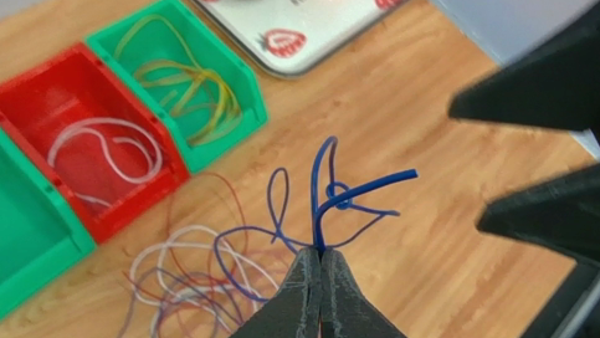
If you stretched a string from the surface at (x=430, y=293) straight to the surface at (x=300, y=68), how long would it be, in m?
The direct distance between the surface at (x=430, y=293) and the surface at (x=300, y=68) works out to 0.336 meters.
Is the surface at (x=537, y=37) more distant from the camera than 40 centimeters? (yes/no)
yes
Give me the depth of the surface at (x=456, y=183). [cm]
In camera coordinates, the surface at (x=456, y=183) has a depth of 70.1 centimeters.
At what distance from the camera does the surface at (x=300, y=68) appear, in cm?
The camera sees the surface at (x=300, y=68) at a depth of 72.5 centimeters.
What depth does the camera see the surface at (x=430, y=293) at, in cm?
The camera is separated from the surface at (x=430, y=293) by 62.2 centimeters.
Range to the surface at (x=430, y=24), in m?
Along the camera's viewing axis, the surface at (x=430, y=24) is 0.824 meters out.
